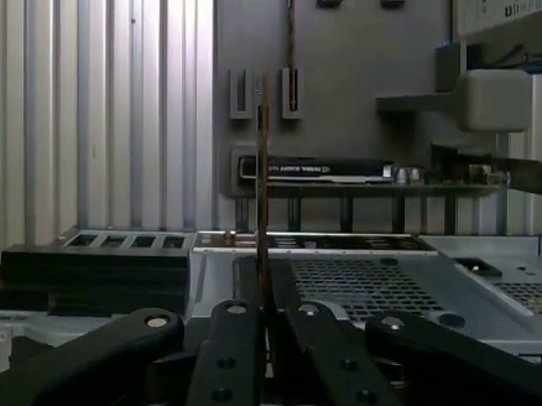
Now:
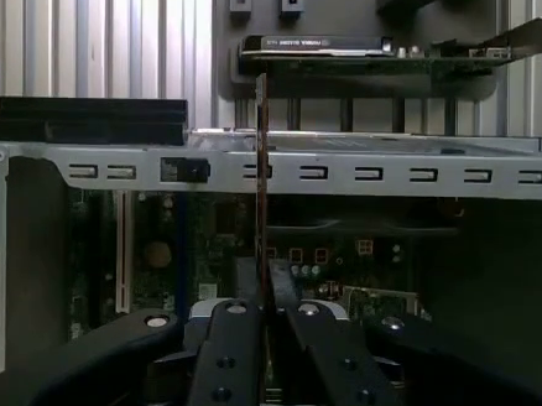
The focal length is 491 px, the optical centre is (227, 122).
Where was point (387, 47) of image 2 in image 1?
[388, 172]
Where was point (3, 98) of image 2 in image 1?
[4, 252]
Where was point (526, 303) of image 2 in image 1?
out of view
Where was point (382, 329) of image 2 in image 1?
on the gripper
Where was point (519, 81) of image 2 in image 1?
hidden
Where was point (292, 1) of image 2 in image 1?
[293, 109]
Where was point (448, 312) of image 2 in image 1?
out of view
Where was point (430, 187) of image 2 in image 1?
hidden
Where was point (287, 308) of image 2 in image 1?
on the gripper
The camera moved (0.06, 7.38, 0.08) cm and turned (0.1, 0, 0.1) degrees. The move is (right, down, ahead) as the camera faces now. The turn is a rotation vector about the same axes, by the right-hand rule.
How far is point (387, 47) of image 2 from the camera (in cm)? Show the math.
In image 1: (388, 172)
Lens distortion: small
Corrected for the turn = (388, 172) rotated by (-0.1, 0, -0.1) degrees = (388, 173)
Disparity in y = 173 - 47 = 126 px
Pixels from centre = 173 - 122 = 51 px
Depth = (focal length · move down - pixels from centre · move ahead) / disparity = (491 · 7.38 - 51 · 0.08) / 126 = (3623.58 - 4.08) / 126 = 3619.5 / 126 = 28.7 cm
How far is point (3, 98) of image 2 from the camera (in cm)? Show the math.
In image 1: (4, 252)
Lens distortion: small
Corrected for the turn = (4, 252) rotated by (-0.1, 0, -0.1) degrees = (4, 253)
Disparity in y = 253 - 98 = 155 px
Pixels from centre = 253 - 122 = 131 px
Depth = (focal length · move down - pixels from centre · move ahead) / disparity = (491 · 7.38 - 131 · 0.08) / 155 = (3623.58 - 10.48) / 155 = 3613.1 / 155 = 23.3 cm
